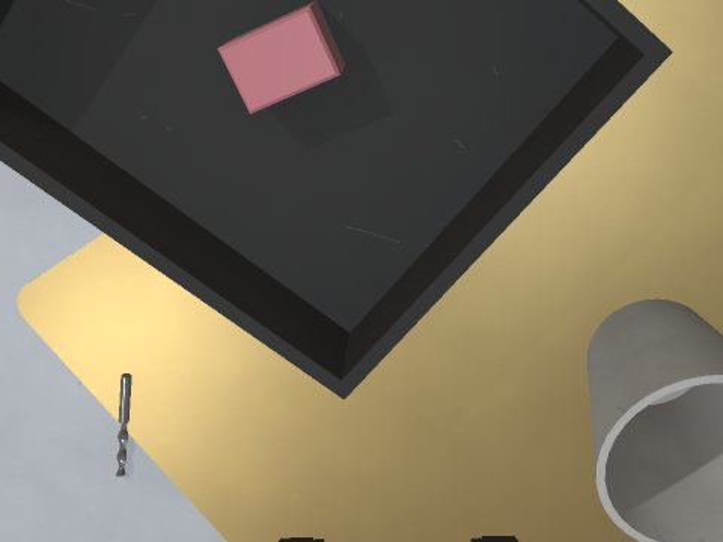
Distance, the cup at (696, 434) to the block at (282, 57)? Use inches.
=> ~8.5 inches
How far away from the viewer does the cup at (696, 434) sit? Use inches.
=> ~12.5 inches
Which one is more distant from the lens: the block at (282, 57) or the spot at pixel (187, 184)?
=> The spot at pixel (187, 184)
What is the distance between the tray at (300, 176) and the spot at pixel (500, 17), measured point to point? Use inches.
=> ~3.7 inches
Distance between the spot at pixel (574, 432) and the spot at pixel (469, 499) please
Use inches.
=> ~2.3 inches
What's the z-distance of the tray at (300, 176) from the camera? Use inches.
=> ~12.2 inches
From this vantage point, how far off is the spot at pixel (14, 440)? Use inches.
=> ~14.8 inches
